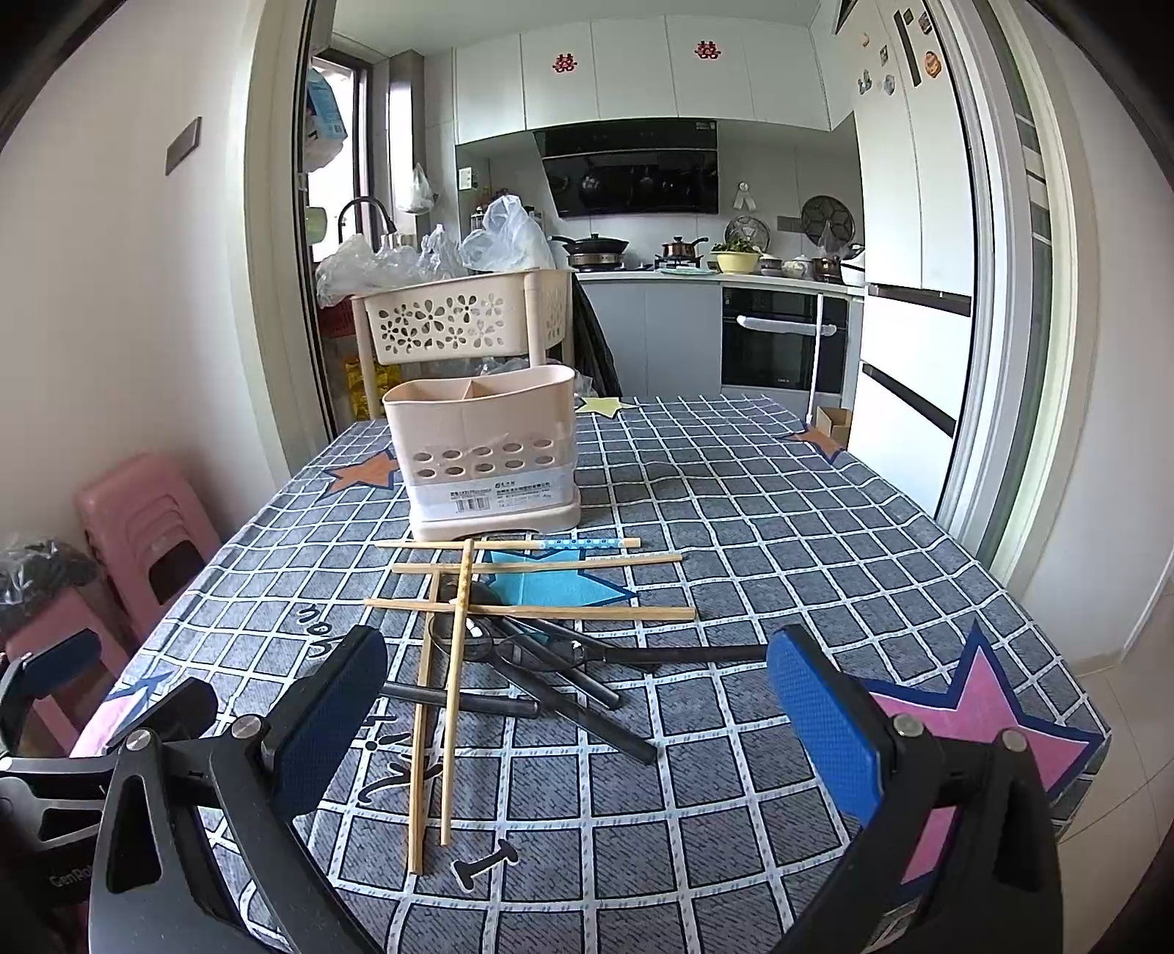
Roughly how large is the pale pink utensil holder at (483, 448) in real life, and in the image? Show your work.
Actual size ≈ 14.6 cm
Edges: (398, 459), (575, 446)
Apparent size = √((575 − 398)² + (459 − 446)²) = 177 px
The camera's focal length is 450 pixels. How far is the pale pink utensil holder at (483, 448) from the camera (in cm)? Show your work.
Depth = focal length × actual size / apparent size = 450 × 14.6 / 177 = 37.1 cm
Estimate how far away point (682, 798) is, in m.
0.17
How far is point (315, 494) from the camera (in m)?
0.49
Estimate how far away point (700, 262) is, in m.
1.94
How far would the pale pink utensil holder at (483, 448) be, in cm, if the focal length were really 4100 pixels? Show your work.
Depth = focal length × actual size / apparent size = 4100 × 14.6 / 177 = 338.2 cm
